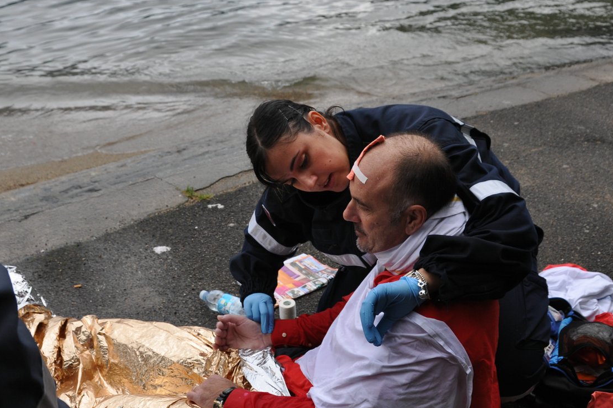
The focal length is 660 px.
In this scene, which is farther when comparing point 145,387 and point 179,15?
point 179,15

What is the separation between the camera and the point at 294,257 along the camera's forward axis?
3.51 m

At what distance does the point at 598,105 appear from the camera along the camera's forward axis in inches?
209

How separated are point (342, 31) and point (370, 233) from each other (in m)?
7.75

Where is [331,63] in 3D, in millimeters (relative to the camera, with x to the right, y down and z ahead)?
(309, -1771, 8255)

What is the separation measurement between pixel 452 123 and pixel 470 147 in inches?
7.4

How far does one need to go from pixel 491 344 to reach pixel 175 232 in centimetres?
207

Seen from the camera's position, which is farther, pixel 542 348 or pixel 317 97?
pixel 317 97

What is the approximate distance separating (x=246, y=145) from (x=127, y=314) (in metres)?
1.11

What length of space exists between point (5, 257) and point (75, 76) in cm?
531

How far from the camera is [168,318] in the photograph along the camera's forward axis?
3.01m

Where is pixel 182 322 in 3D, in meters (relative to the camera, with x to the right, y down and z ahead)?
(-0.56, 0.54, 2.99)

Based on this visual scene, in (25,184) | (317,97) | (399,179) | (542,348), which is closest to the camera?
(399,179)

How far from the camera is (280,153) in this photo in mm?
2293

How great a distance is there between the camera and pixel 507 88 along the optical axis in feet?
19.4

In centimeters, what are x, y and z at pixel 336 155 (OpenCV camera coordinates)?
(11, -17, 234)

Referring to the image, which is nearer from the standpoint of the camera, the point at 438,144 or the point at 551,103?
the point at 438,144

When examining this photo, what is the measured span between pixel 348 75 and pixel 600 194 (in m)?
4.40

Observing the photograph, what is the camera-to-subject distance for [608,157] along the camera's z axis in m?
4.42

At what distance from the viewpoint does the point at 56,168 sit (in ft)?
18.6

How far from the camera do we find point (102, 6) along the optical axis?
36.5ft

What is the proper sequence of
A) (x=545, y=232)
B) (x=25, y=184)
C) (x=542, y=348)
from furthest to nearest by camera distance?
(x=25, y=184) > (x=545, y=232) > (x=542, y=348)

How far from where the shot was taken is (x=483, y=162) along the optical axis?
2.34 meters
